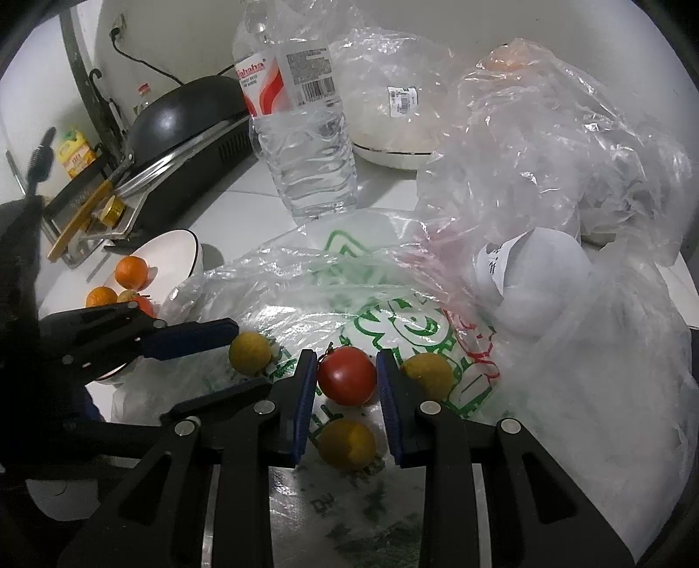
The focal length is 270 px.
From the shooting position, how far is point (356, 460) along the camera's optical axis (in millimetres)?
96

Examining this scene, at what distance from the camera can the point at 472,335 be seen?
0.118 metres

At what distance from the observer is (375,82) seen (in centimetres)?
21.2

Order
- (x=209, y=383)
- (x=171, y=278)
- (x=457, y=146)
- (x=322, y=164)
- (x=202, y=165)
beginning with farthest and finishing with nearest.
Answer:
(x=202, y=165) → (x=171, y=278) → (x=322, y=164) → (x=209, y=383) → (x=457, y=146)

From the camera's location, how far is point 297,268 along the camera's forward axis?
6.58 inches

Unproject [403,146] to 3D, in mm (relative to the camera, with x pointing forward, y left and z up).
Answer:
(227, -55, 132)

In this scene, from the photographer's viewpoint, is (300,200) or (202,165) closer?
(300,200)

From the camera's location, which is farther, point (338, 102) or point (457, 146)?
point (338, 102)

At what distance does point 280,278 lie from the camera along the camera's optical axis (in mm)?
167

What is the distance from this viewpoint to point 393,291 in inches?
6.18

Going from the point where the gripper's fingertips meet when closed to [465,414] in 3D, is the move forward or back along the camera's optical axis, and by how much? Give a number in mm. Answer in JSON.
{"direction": "back", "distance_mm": 19}

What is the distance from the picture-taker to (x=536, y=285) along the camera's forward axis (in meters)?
0.100

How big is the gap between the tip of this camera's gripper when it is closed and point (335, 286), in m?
0.054

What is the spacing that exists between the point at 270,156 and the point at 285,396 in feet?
0.568

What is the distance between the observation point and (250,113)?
0.162 m

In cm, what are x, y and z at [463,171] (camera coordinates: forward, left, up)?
(12.1, -6.1, 5.9)

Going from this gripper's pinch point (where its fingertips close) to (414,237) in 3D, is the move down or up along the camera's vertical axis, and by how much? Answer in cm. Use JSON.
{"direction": "up", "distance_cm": 6.0}

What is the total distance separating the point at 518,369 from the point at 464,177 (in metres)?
0.098

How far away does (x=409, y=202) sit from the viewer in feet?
0.760

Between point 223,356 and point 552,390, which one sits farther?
point 223,356

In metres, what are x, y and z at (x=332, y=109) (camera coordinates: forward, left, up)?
(0.160, 0.010, 0.123)

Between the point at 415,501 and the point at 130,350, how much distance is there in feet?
0.530

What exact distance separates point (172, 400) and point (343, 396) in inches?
4.99

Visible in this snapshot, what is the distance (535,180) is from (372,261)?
0.099 m

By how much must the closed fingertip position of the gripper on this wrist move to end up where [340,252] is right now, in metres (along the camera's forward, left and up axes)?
(0.036, 0.004, 0.057)

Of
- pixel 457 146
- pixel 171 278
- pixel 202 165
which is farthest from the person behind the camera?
pixel 202 165

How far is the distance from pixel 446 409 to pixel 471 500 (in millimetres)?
35
